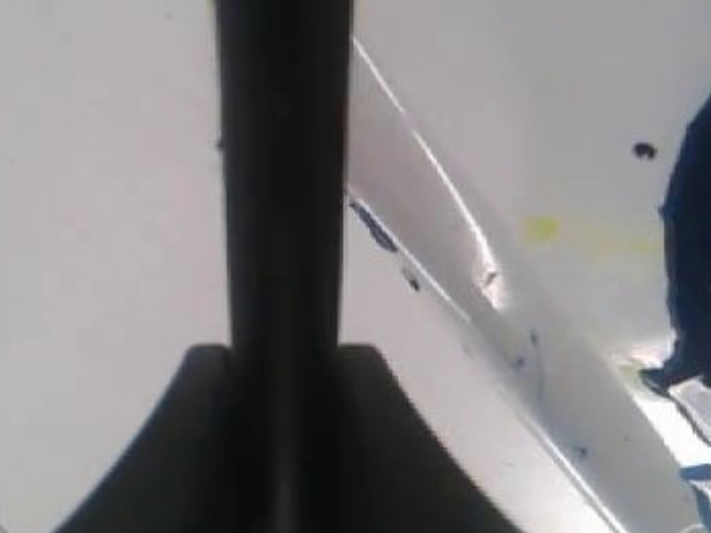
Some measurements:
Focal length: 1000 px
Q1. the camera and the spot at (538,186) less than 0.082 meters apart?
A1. No.

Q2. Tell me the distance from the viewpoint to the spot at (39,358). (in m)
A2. 0.364 meters.

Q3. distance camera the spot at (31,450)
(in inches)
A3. 18.6 inches.

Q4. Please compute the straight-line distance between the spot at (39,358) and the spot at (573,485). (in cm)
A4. 20.1 centimeters.

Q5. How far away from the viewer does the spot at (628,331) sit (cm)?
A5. 19.2 centimeters.

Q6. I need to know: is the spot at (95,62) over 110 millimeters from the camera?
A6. Yes.

